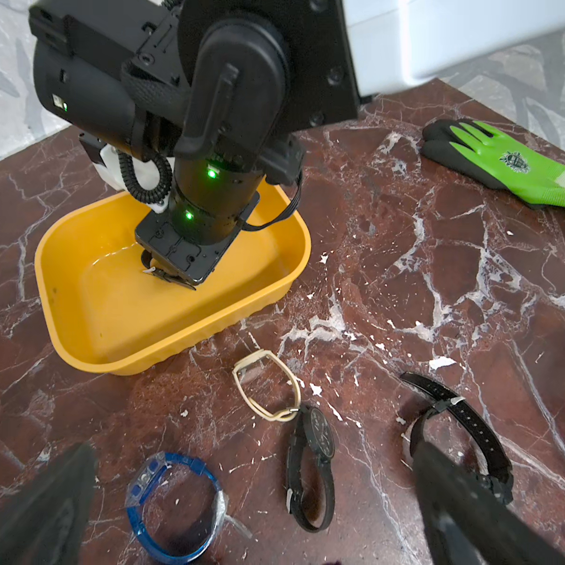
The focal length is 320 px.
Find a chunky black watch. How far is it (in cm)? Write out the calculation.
Location: (313, 430)
Edges: (286, 468), (330, 468)
Apparent size = 330 - 286 = 44 px
Physical size ≈ 3.6 cm
Distance from the camera = focal length * physical size / apparent size = 320 * 3.6 / 44 = 26.2 cm
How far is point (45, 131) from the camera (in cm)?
48.1
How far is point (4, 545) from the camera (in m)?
0.06
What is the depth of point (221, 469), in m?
0.28
